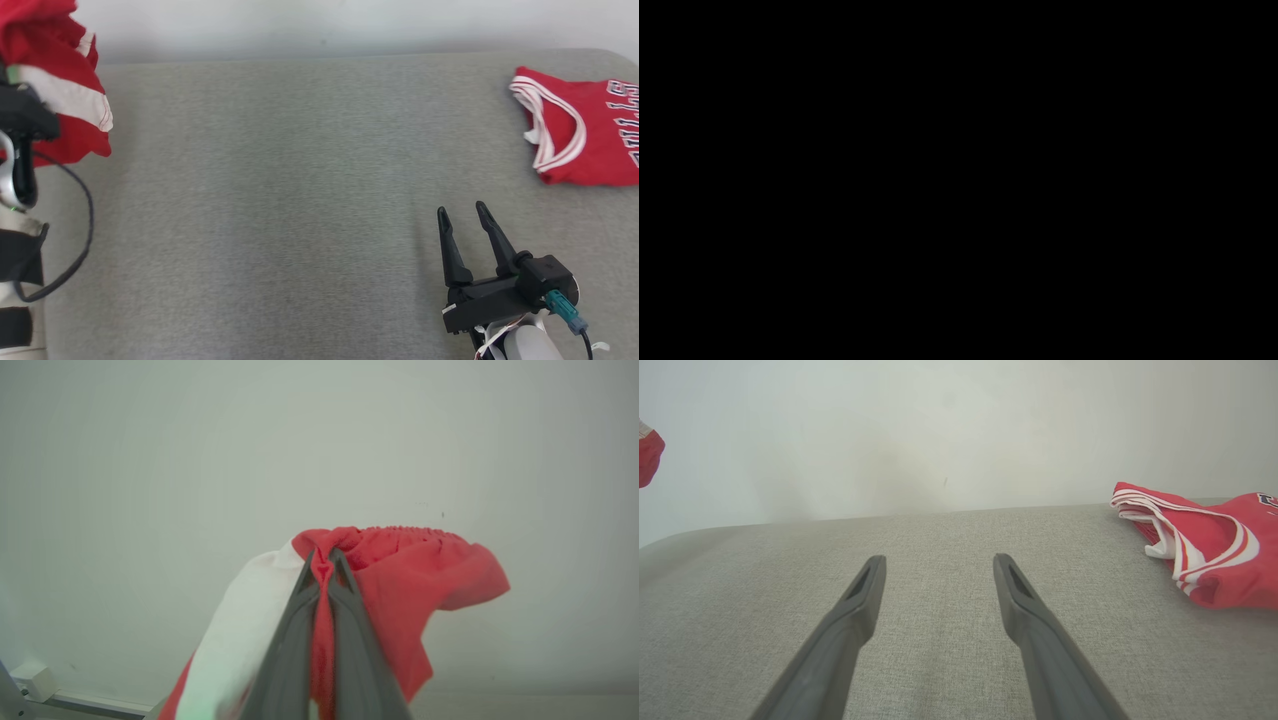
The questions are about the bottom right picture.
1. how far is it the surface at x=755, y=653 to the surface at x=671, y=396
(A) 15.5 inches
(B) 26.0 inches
B
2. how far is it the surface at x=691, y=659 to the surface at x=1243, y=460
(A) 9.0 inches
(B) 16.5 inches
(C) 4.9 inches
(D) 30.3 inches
D
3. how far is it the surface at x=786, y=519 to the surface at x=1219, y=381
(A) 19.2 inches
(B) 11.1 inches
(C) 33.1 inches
C
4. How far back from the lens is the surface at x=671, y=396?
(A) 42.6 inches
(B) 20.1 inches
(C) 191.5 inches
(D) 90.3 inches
B
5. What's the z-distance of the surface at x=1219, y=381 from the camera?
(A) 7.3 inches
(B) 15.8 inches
B
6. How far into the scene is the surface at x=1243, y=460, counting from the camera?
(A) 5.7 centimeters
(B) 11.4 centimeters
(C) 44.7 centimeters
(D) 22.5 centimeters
C
